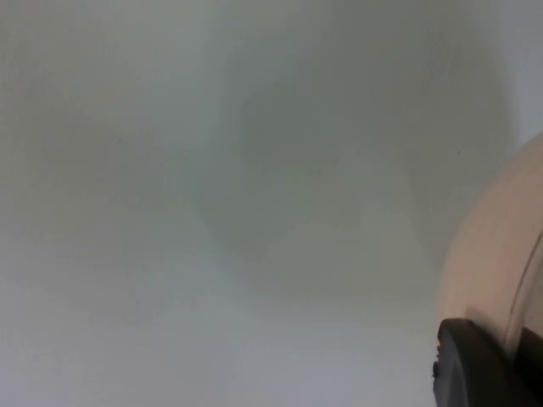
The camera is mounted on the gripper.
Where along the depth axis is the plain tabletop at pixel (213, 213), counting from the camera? ~0.216 meters
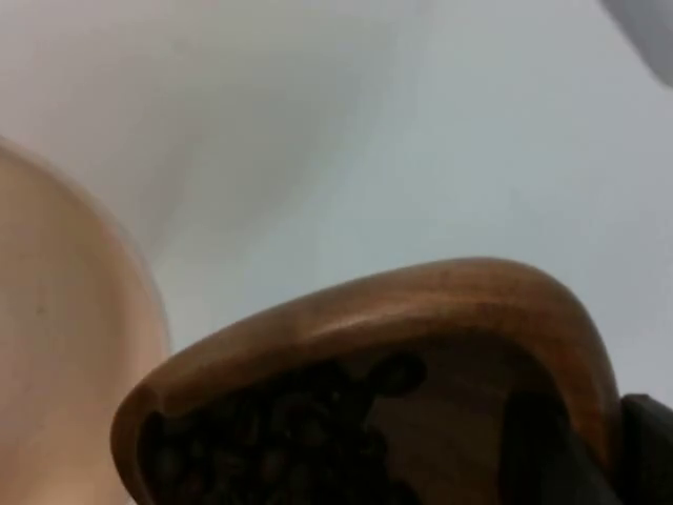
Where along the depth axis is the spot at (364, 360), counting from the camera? ~0.111 meters
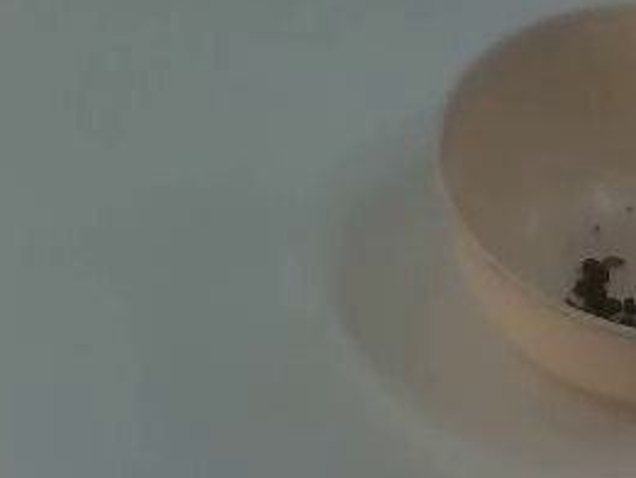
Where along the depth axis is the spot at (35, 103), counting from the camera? ~0.575 meters
